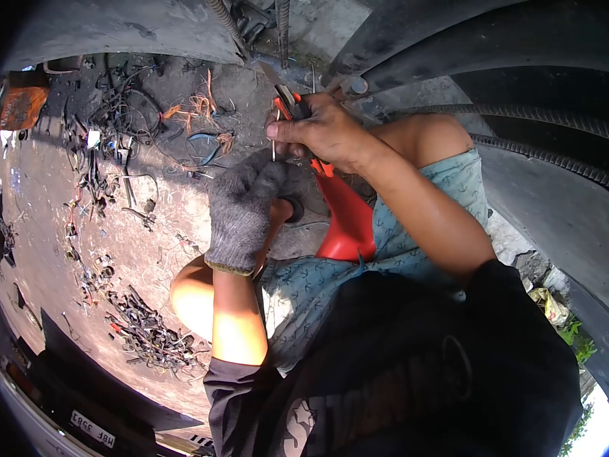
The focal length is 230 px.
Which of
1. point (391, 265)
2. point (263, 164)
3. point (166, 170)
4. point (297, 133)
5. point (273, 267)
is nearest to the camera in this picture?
point (297, 133)

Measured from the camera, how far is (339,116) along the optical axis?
0.200m

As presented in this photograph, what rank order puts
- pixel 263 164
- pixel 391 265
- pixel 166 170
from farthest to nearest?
pixel 166 170
pixel 391 265
pixel 263 164

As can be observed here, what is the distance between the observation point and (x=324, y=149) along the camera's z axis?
8.11 inches

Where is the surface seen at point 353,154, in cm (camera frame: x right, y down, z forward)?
(4.6, -7.1, 21.3)

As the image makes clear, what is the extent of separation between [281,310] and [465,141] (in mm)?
373

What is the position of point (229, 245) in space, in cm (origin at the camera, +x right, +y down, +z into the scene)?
(-7.9, 1.7, 23.6)

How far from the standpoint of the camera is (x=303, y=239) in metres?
0.827

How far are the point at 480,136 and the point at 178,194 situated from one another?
832mm

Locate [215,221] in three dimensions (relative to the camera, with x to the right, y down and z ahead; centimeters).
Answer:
(-9.5, -0.8, 23.9)

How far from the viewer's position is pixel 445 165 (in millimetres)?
258

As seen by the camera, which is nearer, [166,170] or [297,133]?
[297,133]

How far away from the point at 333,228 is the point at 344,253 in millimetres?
52

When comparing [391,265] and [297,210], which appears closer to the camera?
[391,265]

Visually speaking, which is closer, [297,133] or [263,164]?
[297,133]

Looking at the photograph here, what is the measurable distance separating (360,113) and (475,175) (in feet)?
1.116

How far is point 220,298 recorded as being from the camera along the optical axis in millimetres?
261

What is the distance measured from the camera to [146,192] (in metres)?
0.691

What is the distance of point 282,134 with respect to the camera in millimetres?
224

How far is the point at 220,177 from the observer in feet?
0.770

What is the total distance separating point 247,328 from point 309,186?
21.83 inches

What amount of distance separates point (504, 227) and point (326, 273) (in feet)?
3.404

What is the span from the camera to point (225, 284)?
258 millimetres
